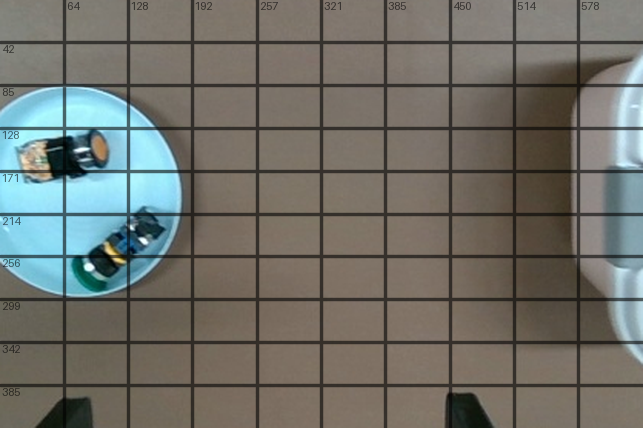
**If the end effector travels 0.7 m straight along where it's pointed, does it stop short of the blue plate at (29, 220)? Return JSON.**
{"estimate": false}

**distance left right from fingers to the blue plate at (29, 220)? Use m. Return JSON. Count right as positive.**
{"right_m": -0.244}

